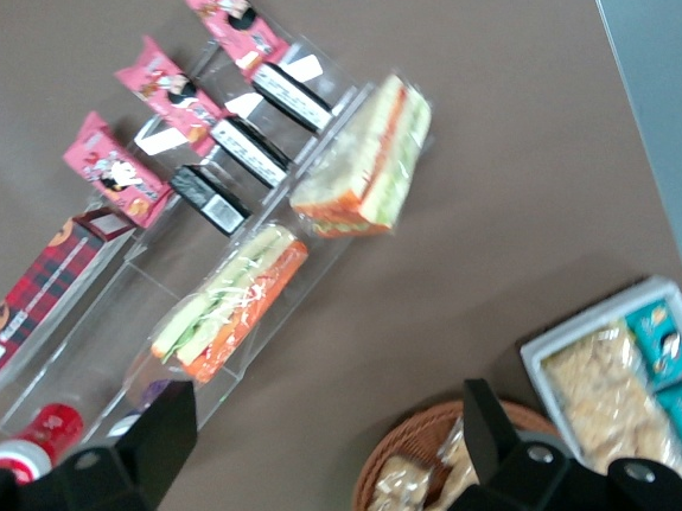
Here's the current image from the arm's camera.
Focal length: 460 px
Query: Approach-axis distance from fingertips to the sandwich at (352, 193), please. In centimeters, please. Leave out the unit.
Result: 14.6
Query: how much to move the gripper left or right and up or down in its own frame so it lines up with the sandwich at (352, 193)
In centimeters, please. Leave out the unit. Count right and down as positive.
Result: [0.3, -5.6]
